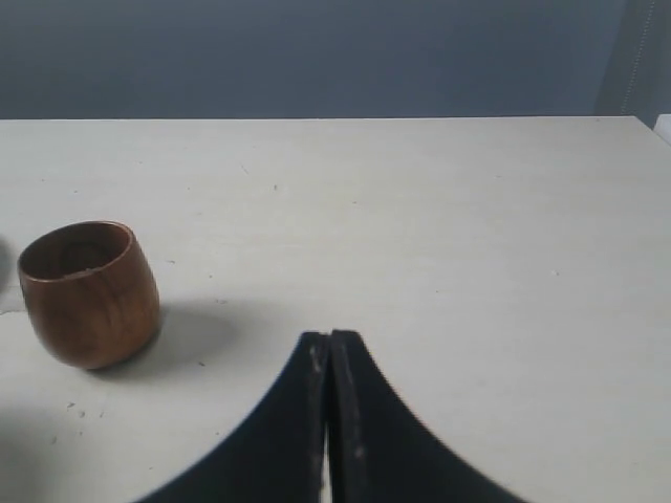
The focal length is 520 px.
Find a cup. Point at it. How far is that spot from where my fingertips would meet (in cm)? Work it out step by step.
Where the fingertips would meet: at (331, 367), depth ≈ 12.0 cm
Cup: at (89, 294), depth ≈ 29.6 cm
Forward = object depth - fingertip depth = 29.6 - 12.0 = 17.6 cm
Right of the fingertips ≈ -13.9 cm
Down from the fingertips ≈ 0.5 cm
Straight-line distance = √(forward² + right² + down²) = √(17.6² + (-13.9)² + 0.5²) = 22.4 cm
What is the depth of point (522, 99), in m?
0.889
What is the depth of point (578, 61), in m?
0.852
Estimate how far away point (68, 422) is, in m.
0.308
